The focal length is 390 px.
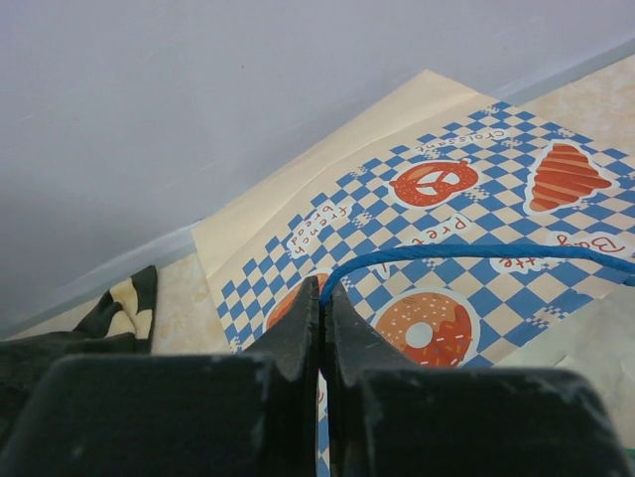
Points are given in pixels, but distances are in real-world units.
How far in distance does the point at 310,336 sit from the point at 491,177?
19.8cm

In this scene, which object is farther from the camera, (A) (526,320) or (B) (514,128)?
(B) (514,128)

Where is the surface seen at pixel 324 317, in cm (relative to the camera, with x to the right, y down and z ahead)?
(0.1, 2.1, 10.6)

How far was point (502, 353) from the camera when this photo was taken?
0.17 metres

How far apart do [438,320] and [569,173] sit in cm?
12.5

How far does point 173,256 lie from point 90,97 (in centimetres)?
23.3

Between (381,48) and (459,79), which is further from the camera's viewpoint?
(459,79)

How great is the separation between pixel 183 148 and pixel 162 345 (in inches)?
9.39

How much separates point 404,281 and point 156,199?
0.37 m

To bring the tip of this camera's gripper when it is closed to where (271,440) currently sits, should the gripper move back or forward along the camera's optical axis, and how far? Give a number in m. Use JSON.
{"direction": "back", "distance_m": 0.109}

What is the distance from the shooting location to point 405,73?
1.452 ft

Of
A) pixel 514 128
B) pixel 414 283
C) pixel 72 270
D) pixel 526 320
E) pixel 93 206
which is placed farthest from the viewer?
pixel 72 270

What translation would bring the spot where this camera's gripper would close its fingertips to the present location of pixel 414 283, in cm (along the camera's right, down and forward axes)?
(4.8, 0.4, 5.6)

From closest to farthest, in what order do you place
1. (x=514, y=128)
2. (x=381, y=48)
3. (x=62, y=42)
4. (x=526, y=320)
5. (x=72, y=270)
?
(x=526, y=320)
(x=514, y=128)
(x=62, y=42)
(x=381, y=48)
(x=72, y=270)

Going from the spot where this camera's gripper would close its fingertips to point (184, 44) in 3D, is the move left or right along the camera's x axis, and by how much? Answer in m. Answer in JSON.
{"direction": "left", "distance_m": 0.126}

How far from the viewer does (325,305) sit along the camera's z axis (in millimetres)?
116

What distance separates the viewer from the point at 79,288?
0.55 meters

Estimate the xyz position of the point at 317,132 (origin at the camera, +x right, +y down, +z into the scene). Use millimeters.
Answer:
(-6, -130, 473)

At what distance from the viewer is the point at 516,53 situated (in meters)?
0.47

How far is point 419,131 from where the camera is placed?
310 mm

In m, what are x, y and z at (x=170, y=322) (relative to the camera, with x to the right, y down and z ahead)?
(-0.192, 0.104, 0.485)

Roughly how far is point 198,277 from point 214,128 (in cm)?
19.3

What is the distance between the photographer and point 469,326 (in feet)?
0.60

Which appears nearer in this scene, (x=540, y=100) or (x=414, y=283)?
(x=414, y=283)

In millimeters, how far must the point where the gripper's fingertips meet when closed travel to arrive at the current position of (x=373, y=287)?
69

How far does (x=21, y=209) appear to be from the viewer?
428 millimetres

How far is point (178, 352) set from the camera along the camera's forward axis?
46.4 centimetres
